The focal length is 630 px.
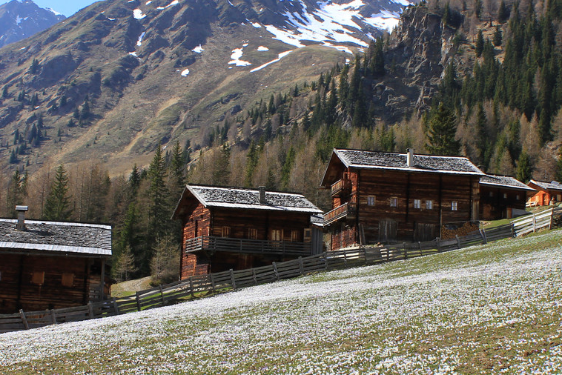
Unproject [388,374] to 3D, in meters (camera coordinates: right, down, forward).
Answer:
(3.02, 5.29, 17.28)

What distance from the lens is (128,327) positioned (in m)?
35.1

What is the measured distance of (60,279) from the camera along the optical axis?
56218 millimetres

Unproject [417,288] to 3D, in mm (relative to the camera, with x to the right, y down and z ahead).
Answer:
(7335, 5463, 33187)

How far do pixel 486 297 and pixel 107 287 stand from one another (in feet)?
149

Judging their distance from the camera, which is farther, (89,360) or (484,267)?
(484,267)

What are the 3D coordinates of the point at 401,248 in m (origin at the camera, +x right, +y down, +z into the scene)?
(11.01, 5.67, 56.90)

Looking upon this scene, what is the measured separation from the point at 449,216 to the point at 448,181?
373cm

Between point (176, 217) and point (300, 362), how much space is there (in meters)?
60.2

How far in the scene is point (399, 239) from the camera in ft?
220

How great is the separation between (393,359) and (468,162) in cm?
5417

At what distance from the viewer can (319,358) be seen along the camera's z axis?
20.4 metres

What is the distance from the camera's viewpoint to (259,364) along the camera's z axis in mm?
20967

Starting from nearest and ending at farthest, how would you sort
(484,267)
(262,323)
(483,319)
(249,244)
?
1. (483,319)
2. (262,323)
3. (484,267)
4. (249,244)

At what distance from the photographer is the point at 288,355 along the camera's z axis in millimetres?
21664

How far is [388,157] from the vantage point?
70207 millimetres

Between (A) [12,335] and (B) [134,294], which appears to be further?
(B) [134,294]

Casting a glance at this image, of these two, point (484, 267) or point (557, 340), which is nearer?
point (557, 340)

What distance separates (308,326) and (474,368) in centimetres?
1098

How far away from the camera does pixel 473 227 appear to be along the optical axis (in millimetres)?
65340

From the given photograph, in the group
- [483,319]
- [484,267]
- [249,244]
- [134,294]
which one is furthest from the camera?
[249,244]

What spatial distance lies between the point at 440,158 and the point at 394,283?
120ft

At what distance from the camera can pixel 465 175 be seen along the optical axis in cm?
6768
